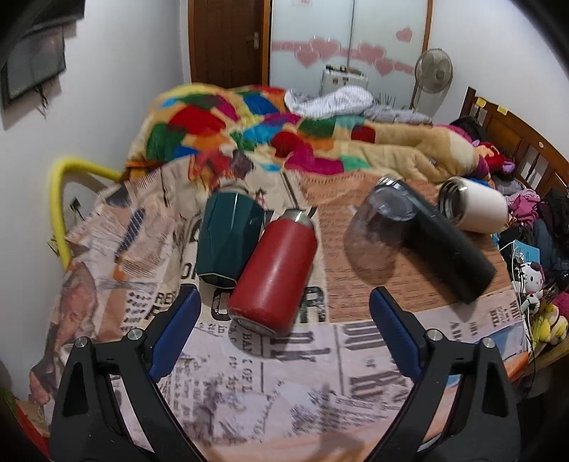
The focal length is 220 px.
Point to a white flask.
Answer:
(473, 206)

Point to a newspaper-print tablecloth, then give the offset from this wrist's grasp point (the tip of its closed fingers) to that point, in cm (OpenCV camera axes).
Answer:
(277, 373), offset (-0.7, 10.1, 4.2)

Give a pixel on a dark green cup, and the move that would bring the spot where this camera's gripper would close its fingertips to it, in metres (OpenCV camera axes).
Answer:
(228, 238), offset (-0.054, -0.026, 0.072)

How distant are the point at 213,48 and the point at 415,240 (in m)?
2.76

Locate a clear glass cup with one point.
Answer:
(377, 238)

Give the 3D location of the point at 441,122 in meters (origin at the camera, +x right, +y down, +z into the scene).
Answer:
(1.390, -0.942, 1.397)

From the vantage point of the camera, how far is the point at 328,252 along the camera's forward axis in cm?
26.2

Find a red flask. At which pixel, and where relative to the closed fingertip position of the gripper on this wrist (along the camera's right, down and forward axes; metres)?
[274, 270], offset (-0.009, 0.001, 0.056)

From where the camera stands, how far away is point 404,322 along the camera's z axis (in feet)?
0.25

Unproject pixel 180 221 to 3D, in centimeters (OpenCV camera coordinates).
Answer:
(-23.1, -1.7, 44.6)

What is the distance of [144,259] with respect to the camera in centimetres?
35.6

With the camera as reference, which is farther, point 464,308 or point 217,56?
point 217,56

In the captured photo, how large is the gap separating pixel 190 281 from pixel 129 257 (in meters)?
0.21

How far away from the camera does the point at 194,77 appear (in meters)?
2.00

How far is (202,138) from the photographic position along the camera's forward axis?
0.51 m

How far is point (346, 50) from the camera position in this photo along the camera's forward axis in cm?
141.7

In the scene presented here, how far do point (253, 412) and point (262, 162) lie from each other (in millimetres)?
540

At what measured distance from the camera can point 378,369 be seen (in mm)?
170

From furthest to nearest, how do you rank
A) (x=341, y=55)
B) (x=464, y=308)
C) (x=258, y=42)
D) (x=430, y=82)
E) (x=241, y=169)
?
(x=258, y=42) → (x=341, y=55) → (x=430, y=82) → (x=241, y=169) → (x=464, y=308)

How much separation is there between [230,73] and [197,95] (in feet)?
6.46

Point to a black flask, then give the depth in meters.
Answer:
(445, 245), 0.211 meters

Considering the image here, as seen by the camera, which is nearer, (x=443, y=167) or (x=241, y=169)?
(x=241, y=169)

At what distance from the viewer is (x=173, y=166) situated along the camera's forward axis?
48.1 centimetres
